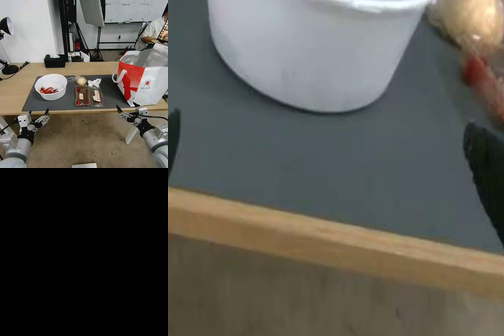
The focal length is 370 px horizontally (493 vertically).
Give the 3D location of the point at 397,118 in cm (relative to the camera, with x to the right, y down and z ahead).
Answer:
(5.6, -3.5, 35.0)

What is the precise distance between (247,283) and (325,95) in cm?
85.4

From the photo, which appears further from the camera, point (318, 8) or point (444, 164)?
point (444, 164)

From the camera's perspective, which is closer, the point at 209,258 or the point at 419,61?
the point at 419,61

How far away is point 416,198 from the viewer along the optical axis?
0.969ft

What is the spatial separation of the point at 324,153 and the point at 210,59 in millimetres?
128

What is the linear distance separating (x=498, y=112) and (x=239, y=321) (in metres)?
0.82

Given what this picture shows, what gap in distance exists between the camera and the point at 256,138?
284 millimetres

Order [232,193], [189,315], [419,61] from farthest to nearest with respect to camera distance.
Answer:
[189,315]
[419,61]
[232,193]

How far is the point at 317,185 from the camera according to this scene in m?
0.27

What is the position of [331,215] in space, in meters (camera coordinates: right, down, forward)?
(-0.004, 0.025, 0.263)

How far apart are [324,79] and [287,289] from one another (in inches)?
34.13

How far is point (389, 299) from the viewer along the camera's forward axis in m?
1.18

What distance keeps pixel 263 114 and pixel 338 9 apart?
0.298 feet

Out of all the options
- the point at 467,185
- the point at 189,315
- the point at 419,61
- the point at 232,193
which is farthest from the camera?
the point at 189,315

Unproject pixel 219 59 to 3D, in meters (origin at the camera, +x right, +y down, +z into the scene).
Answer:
(-0.108, -0.075, 0.330)

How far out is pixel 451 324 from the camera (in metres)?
1.20

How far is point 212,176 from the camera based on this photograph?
25.1 centimetres

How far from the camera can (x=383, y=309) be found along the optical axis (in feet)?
3.79

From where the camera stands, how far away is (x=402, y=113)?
357mm

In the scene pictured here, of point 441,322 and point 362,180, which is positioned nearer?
point 362,180

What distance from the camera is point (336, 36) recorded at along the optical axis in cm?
27.6

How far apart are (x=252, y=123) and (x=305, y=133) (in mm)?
44
